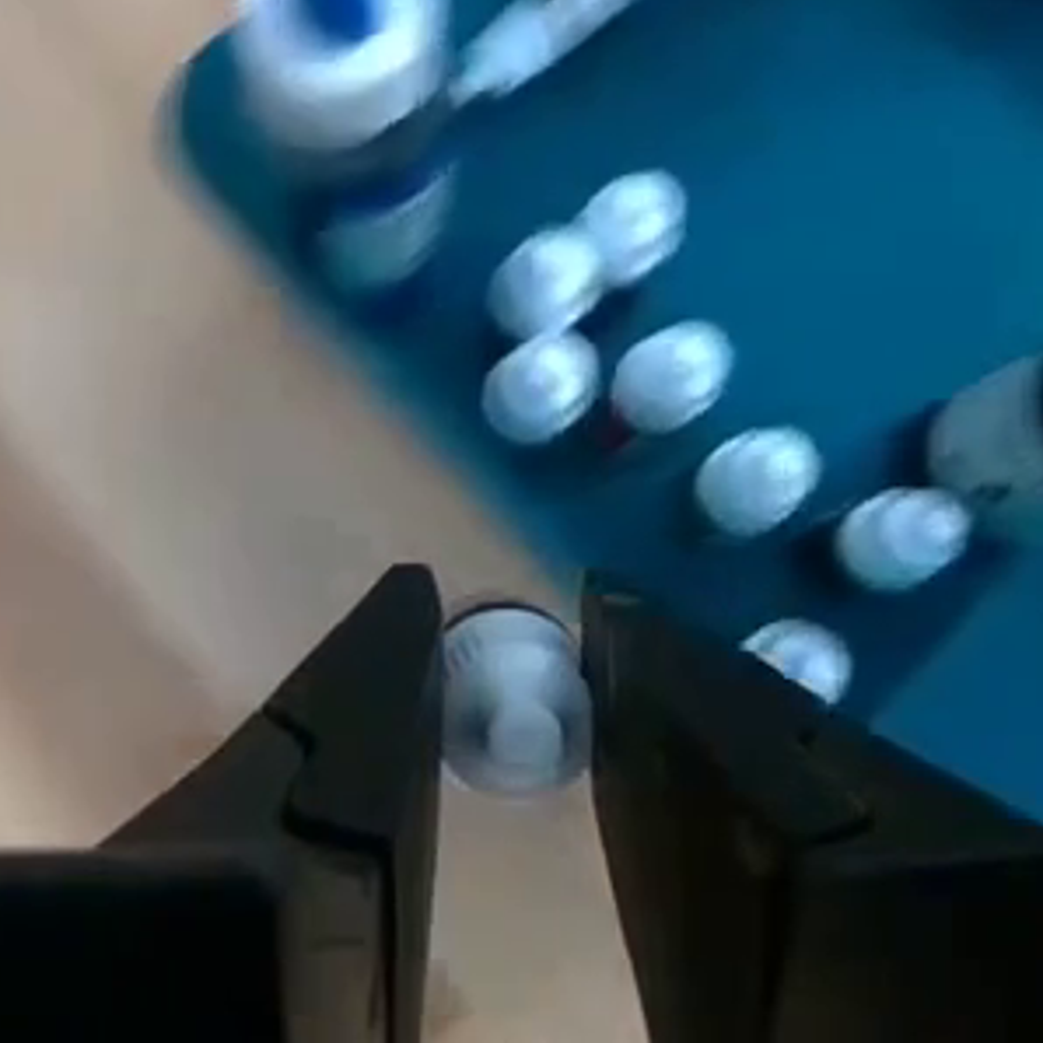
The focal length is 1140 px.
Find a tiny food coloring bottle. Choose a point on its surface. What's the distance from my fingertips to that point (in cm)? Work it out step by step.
Where the fingertips would meet: at (517, 612), depth ≈ 10.9 cm
Tiny food coloring bottle: at (505, 698), depth ≈ 10.5 cm
Forward = object depth − fingertip depth = 10.5 − 10.9 = -0.4 cm
Right of the fingertips ≈ -0.1 cm
Down from the fingertips ≈ 0.7 cm
Total distance = √(forward² + right² + down²) = √((-0.4)² + (-0.1)² + 0.7²) = 0.8 cm
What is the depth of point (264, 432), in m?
0.25
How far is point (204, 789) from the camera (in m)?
0.06
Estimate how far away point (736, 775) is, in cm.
6.6
